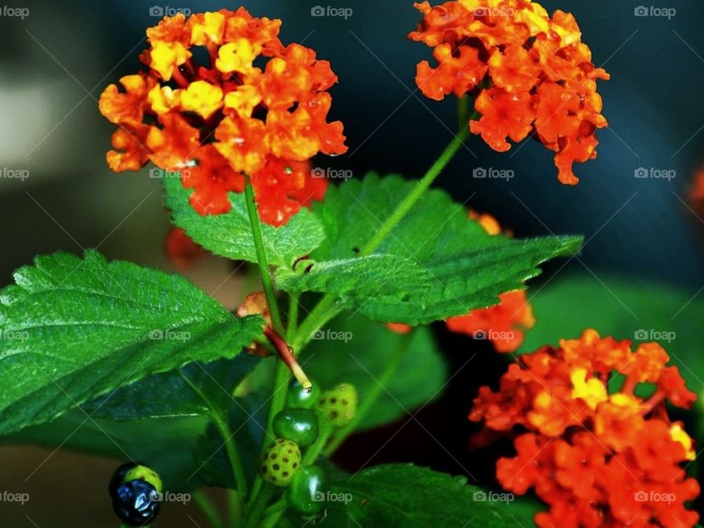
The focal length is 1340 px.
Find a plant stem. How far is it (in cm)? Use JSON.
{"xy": [389, 225], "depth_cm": 21.9}
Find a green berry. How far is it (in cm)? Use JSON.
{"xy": [280, 462], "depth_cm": 19.7}
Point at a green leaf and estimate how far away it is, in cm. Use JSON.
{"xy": [83, 340], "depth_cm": 19.3}
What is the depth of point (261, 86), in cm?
19.5
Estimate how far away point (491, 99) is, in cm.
21.5
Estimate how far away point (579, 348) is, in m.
0.242
